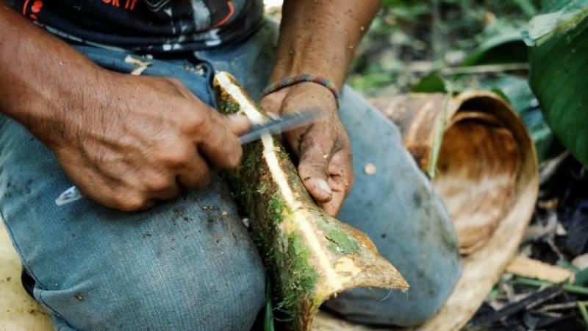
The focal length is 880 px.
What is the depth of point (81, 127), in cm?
62.0
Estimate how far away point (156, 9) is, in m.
0.739
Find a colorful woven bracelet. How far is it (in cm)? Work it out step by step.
Position in the image: (303, 79)
Edge pixels: (264, 88), (338, 89)
Apparent span = sqrt((338 - 264)**2 + (89 - 88)**2) = 74 px
Real span ~ 6.5 cm
Depth = focal length * real span / apparent span = 880 * 6.5 / 74 = 77.3 cm
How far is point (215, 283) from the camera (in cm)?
65.7
